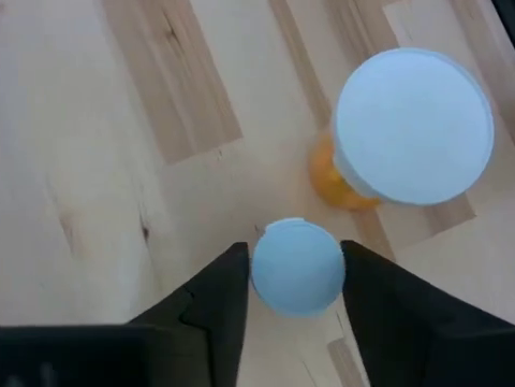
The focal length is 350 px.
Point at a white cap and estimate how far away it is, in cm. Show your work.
Location: (414, 128)
Edge pixels: (335, 124), (492, 128)
Apparent size = sqrt((492 - 335)^2 + (128 - 124)^2) = 157 px
Real size ≈ 4.4 cm
Distance = focal length * real size / apparent size = 350 * 4.4 / 157 = 9.8 cm
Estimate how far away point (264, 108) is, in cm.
16.2
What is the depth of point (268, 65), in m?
0.164
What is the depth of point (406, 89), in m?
0.096
